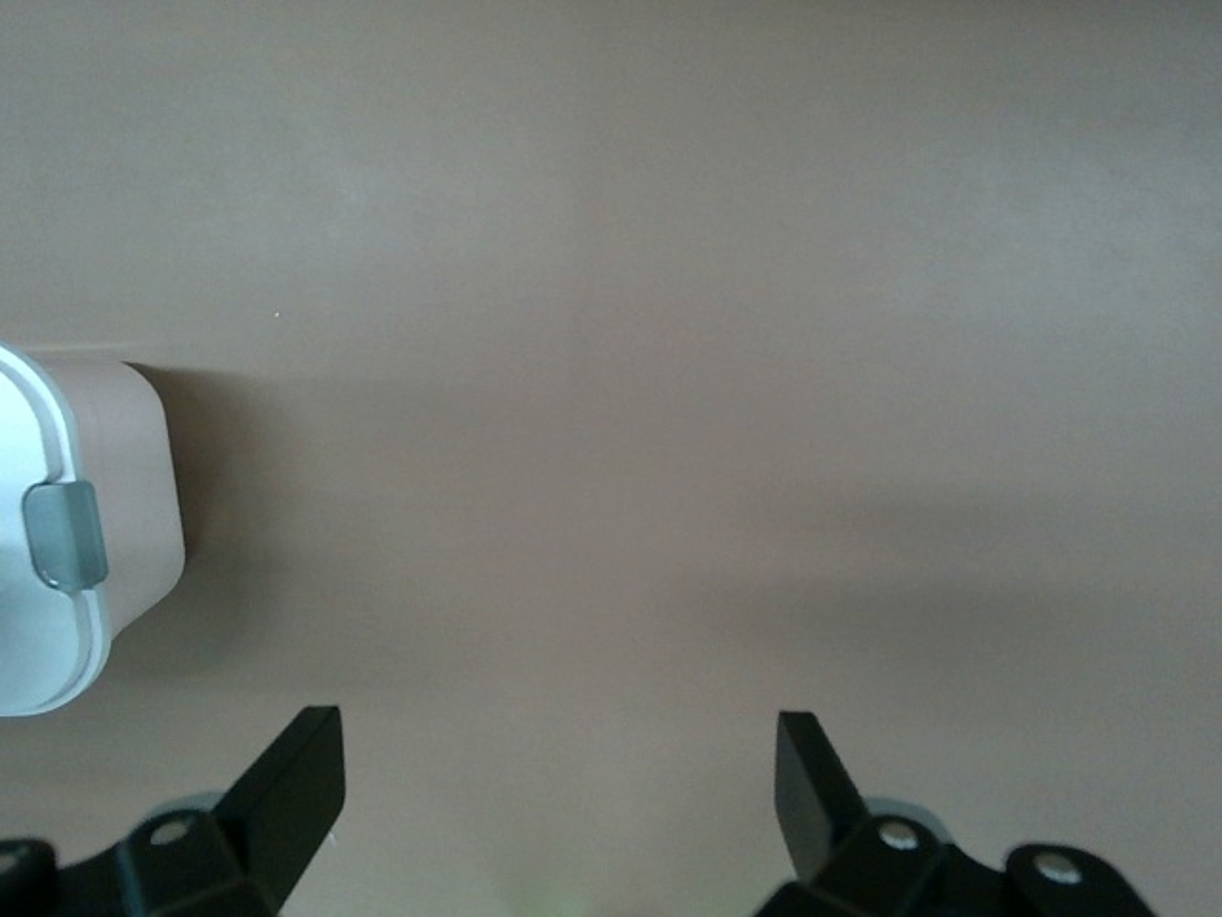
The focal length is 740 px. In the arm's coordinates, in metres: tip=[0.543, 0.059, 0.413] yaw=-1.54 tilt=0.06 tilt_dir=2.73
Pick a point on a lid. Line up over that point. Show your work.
Lid: at (52, 553)
Where the gripper would land: (609, 449)
Offset right in the picture ≈ -0.326 m
Offset up in the picture ≈ -0.037 m
Picture right, in the arm's axes = (cos(yaw), sin(yaw)) = (cos(-1.54), sin(-1.54)) = (0.031, -1.000)
Picture up, in the arm's axes = (-sin(yaw), cos(yaw)) = (1.000, 0.031)
Move = offset right * picture right + offset up * picture up = -0.326 * (0.031, -1.000) + (-0.037) * (1.000, 0.031) = (-0.047, 0.325) m
Target = tip + move = (0.543, 0.059) + (-0.047, 0.325) = (0.496, 0.384) m
Length of the move = sqrt((-0.047)^2 + 0.325^2) = 0.328 m
Lined up before moving (within 0.02 m)? 0.328 >= 0.02, so no
